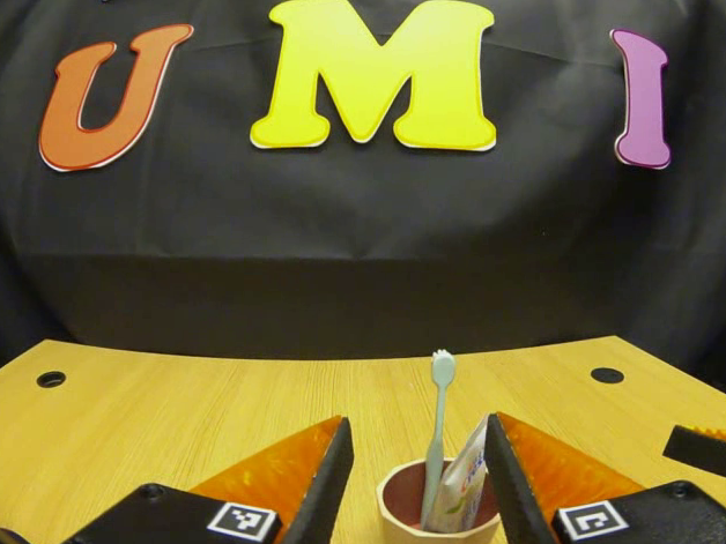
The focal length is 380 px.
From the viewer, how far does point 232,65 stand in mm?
439

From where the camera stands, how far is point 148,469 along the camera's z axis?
0.845 ft

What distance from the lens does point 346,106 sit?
0.460 m

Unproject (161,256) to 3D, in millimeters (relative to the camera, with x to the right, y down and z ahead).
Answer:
(-290, -24, 472)

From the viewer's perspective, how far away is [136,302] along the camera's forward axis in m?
0.480

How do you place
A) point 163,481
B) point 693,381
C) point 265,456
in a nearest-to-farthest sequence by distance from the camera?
point 265,456, point 163,481, point 693,381

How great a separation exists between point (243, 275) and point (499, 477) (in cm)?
44.4

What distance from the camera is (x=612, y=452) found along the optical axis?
0.275 meters

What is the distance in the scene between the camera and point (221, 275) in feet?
1.589

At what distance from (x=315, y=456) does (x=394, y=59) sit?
539 millimetres

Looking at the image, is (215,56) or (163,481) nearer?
(163,481)

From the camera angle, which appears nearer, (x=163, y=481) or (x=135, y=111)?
(x=163, y=481)

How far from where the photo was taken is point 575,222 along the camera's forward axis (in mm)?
501

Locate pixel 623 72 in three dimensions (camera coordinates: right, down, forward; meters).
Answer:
(0.439, -0.411, 0.438)

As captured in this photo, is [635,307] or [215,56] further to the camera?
[635,307]

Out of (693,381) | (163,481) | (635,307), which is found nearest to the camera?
(163,481)

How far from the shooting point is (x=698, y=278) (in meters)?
0.457

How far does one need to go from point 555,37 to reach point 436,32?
21.7cm

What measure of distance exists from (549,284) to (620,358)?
194 mm

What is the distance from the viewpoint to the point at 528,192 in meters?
0.492

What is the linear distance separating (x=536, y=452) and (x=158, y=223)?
0.524 meters

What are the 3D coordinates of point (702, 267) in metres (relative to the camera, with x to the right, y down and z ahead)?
(0.593, -0.010, 0.449)

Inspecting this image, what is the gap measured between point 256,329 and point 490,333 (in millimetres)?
350
